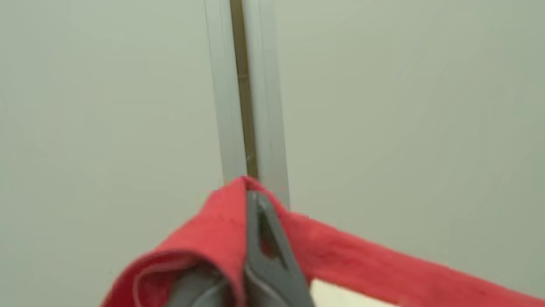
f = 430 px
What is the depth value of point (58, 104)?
17.2 inches
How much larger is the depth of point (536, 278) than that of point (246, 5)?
6.1 inches
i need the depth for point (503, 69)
26.5 inches
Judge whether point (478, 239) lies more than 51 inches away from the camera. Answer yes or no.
No
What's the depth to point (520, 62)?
26.9 inches
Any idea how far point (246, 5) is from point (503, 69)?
15.8 inches
